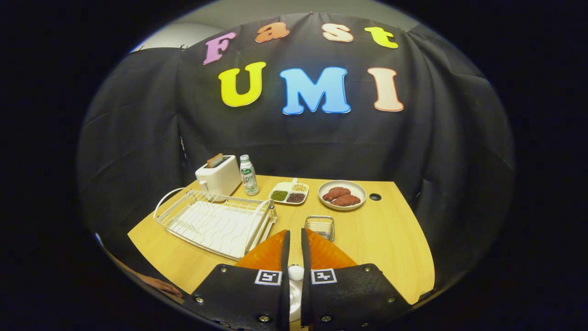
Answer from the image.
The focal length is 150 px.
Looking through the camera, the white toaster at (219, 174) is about 55.2 centimeters away.
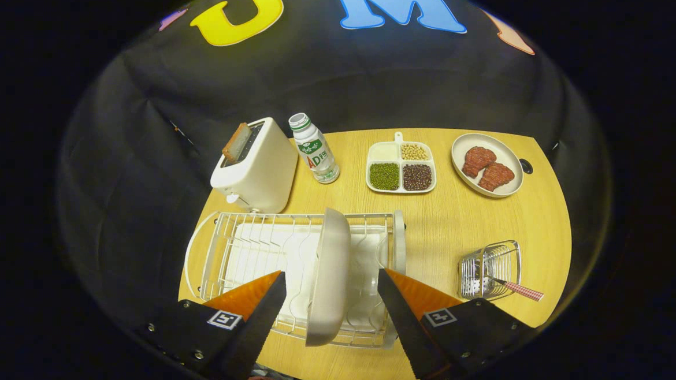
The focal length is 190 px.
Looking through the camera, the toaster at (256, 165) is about 33.0 centimeters away.
